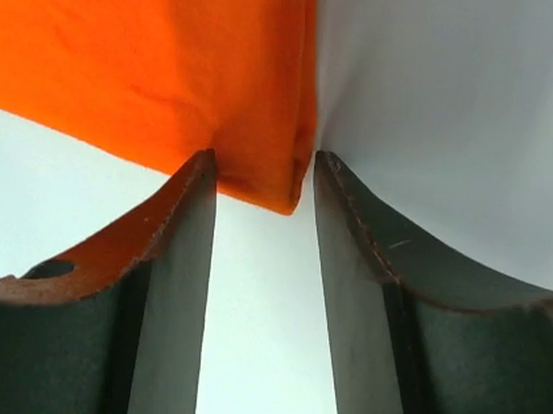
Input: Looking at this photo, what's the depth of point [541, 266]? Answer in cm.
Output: 14.2 centimetres
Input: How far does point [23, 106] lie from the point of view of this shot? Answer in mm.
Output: 203 millimetres
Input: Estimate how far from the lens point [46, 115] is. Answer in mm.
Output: 199 millimetres
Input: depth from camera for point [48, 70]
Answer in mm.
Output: 184 millimetres
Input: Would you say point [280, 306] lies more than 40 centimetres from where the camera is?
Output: no
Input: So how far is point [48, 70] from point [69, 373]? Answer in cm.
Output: 15.8 centimetres
